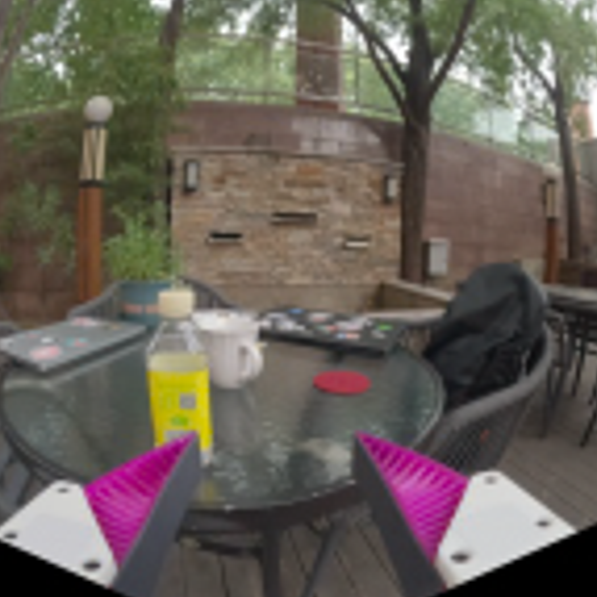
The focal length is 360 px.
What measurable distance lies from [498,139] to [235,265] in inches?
119.22

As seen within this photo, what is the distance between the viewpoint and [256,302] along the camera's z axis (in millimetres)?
3088

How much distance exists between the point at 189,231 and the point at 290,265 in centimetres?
89.7

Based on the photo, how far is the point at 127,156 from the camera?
98.63 inches

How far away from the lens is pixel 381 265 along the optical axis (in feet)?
10.713

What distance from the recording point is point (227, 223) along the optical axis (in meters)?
2.963

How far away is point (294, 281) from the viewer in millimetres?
3137

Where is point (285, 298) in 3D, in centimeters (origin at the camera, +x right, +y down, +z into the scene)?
(-10.7, 0.0, 314.1)

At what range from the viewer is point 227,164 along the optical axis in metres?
2.873

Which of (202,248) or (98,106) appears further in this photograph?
(202,248)

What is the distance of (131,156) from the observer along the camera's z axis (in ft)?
8.285

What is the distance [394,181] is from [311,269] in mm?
1129

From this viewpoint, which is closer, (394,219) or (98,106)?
(98,106)

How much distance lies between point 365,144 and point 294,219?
3.162ft

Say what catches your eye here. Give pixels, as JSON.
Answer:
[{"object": "dark bag", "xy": [486, 331]}, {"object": "round glass table", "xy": [336, 448]}, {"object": "flat tray", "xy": [73, 344]}, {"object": "yellow bottle", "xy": [181, 377]}]

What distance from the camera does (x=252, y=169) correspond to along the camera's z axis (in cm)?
291.8

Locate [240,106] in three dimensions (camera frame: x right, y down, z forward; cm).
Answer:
(-48.3, -163.5, 277.5)
